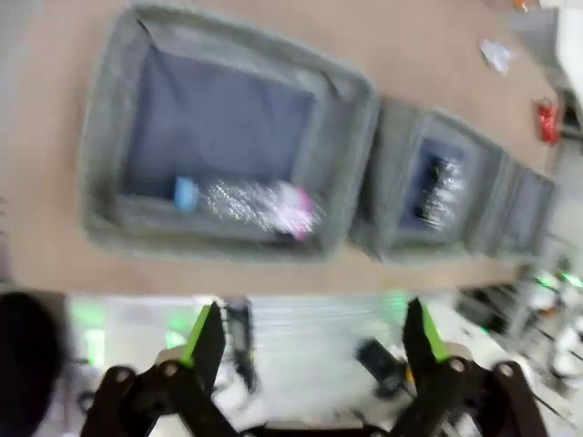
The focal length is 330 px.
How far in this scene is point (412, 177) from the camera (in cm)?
51.4

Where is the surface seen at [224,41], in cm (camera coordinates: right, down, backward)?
(-7.1, -18.6, -29.8)

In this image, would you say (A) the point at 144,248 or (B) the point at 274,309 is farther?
(B) the point at 274,309

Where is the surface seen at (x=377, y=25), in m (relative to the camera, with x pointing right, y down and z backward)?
(0.117, -0.277, -0.397)

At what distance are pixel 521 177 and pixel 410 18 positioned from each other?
1.273ft

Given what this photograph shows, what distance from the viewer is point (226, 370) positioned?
0.650m

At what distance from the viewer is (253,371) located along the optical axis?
0.684 metres

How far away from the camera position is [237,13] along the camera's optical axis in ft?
1.036

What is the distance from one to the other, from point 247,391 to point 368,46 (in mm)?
749

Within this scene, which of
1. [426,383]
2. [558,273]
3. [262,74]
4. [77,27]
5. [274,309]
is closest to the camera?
[426,383]

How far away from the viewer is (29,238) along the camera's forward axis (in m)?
0.298

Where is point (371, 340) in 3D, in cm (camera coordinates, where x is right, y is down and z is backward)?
(21.4, 32.5, -86.6)

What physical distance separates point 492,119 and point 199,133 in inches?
22.69

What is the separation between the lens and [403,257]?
0.470m

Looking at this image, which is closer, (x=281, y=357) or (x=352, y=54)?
(x=352, y=54)

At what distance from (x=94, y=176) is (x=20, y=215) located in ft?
0.386

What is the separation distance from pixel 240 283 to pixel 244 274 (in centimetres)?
1.4

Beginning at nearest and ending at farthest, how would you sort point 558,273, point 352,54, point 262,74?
point 262,74 → point 352,54 → point 558,273

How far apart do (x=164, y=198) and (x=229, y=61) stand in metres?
0.169

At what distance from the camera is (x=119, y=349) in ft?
1.479

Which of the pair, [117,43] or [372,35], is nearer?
[117,43]

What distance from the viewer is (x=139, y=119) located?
31.2 cm

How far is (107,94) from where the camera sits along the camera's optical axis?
275mm
